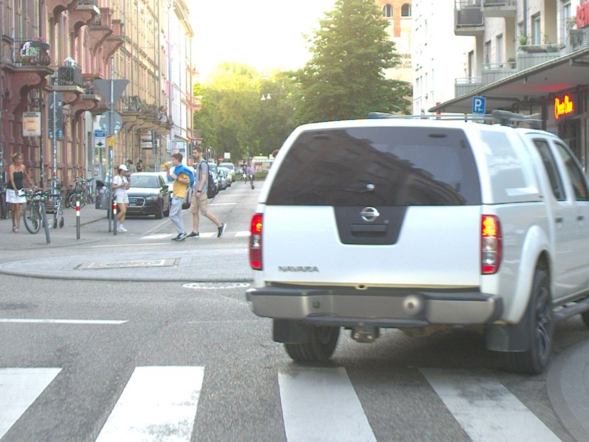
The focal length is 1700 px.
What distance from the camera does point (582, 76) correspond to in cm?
4246

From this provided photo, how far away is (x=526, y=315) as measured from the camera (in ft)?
36.6

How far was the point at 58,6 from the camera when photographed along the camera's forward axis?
200 feet

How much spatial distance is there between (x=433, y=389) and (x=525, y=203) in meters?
1.37

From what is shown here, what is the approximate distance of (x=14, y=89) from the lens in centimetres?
4928

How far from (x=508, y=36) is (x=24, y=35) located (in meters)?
18.6

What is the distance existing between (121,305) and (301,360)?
5216mm

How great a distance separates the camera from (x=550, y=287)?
11565 millimetres

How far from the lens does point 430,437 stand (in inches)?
372

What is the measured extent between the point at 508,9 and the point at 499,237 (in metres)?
45.0

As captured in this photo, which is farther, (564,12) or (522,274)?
(564,12)

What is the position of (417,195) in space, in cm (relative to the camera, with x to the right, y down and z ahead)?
(79, -16, 1090)

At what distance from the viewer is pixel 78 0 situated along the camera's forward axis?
61.8 m

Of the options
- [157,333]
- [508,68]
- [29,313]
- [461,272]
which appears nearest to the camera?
[461,272]

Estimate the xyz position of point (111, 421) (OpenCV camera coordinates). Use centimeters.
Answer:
(-105, 115, 976)

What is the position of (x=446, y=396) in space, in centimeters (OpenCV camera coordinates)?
(97, 111, 1086)

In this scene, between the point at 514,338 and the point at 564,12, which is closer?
the point at 514,338

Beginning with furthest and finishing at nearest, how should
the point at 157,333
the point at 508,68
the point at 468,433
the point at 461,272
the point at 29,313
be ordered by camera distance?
the point at 508,68
the point at 29,313
the point at 157,333
the point at 461,272
the point at 468,433

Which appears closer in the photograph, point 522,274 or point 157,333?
point 522,274

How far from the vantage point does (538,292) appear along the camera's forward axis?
11.3 metres

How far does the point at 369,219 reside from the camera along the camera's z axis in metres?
10.9

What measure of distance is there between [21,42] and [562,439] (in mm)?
42153

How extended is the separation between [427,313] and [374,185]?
90 centimetres
